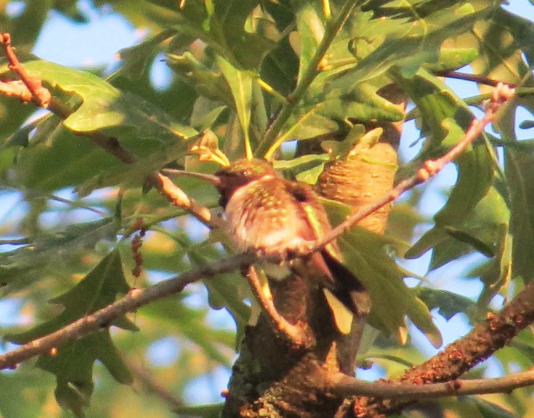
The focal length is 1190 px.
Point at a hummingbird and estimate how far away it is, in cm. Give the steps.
Location: (288, 230)
Endpoints: (227, 166), (365, 313)
Apparent span = √((365 - 227)² + (313 - 166)²) = 202 px
True span ≈ 6.6 cm
Distance from the camera = focal length × true span / apparent span = 1190 × 6.6 / 202 = 38.9 cm
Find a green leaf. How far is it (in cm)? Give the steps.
Location: (381, 278)
Endpoints: (325, 199), (435, 346)
Apparent span = √((435 - 325)² + (346 - 199)²) = 184 px
True span ≈ 6.1 cm
Distance from the camera = focal length × true span / apparent span = 1190 × 6.1 / 184 = 39.5 cm
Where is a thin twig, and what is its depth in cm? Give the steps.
Location: (421, 173)
Endpoints: (301, 254), (514, 92)
Apparent span = √((514 - 301)² + (254 - 92)²) = 268 px
True span ≈ 6.9 cm
Distance from the camera = focal length × true span / apparent span = 1190 × 6.9 / 268 = 30.6 cm
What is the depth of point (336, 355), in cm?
37.8
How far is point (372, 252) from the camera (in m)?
0.389
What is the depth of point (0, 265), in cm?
40.0
